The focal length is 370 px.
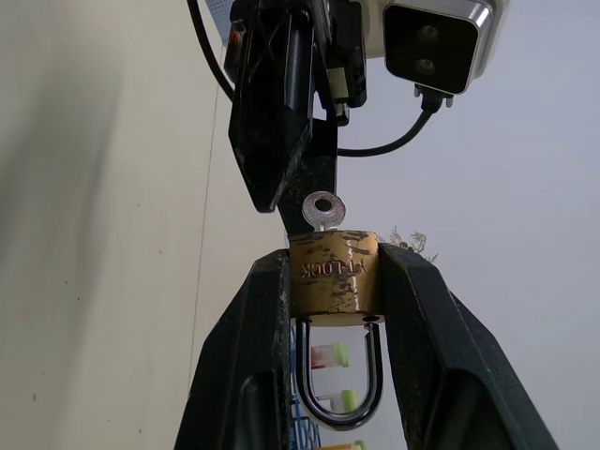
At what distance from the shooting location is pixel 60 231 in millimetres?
222

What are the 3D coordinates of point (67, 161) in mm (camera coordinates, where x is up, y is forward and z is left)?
(42, 240, 150)

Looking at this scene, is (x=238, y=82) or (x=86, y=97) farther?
(x=86, y=97)

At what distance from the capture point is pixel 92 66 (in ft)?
0.94

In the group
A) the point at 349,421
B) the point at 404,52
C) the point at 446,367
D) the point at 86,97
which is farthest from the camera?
the point at 86,97

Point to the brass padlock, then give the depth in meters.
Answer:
(332,275), 0.091 meters

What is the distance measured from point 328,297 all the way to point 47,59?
0.27 m

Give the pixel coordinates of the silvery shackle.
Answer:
[339, 411]

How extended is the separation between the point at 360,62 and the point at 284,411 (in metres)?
0.14

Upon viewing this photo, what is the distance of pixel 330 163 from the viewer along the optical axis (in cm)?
17.5

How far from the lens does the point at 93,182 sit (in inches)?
10.24

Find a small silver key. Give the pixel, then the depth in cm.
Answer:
[322,207], 11.2 cm

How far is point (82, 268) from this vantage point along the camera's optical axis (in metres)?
0.23

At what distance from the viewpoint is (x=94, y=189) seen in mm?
259

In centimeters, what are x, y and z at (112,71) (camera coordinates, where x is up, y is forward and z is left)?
(13.0, 31.0, 15.6)

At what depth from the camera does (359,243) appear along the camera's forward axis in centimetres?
9.6

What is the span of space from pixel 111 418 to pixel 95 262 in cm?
10.0

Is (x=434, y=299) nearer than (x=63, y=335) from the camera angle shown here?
Yes

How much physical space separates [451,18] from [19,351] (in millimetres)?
248

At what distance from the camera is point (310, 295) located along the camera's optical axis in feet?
0.30
